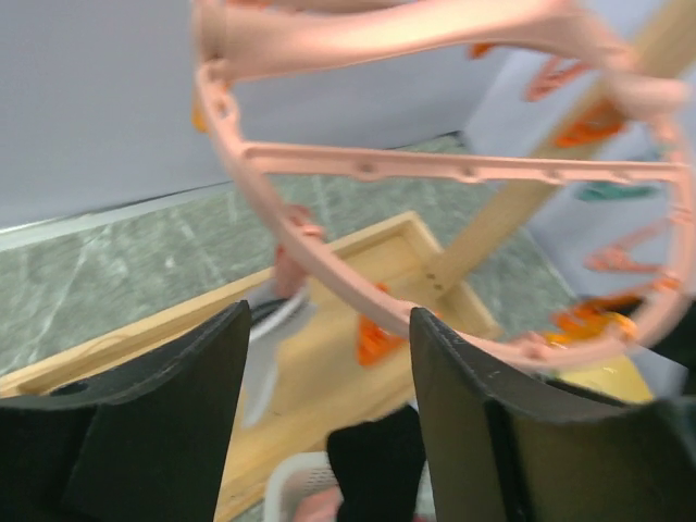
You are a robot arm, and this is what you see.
### Which has more distance from the camera: the black sock near [375, 469] or pixel [423, 23]?
The black sock near [375, 469]

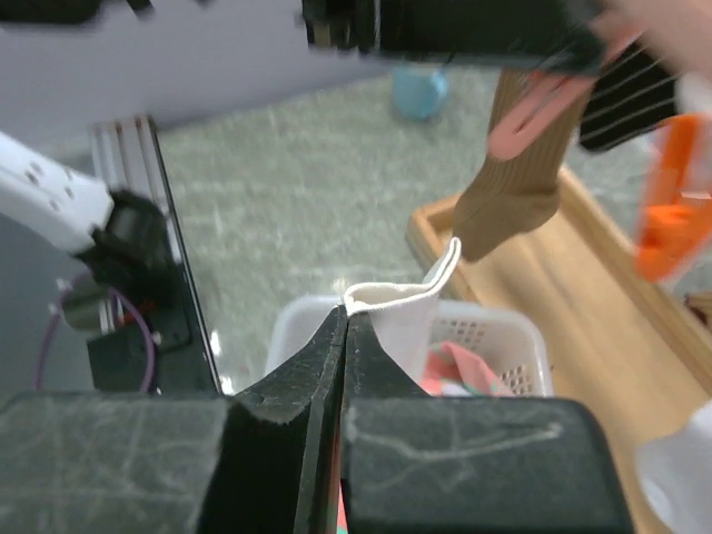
### Which has more distance from the camera: the basket near [495, 334] or the blue cup near [421, 95]?
The blue cup

